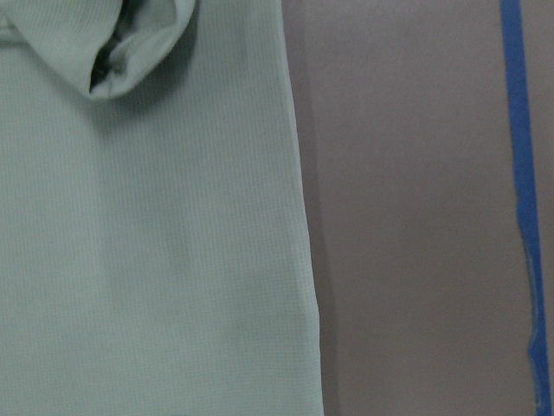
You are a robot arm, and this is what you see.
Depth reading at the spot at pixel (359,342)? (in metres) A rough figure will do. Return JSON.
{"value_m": 0.21}
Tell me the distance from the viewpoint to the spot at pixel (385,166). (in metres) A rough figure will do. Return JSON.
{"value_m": 0.21}
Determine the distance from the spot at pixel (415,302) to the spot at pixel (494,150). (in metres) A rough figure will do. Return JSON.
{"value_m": 0.09}
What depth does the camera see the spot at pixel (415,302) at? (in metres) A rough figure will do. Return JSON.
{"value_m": 0.21}
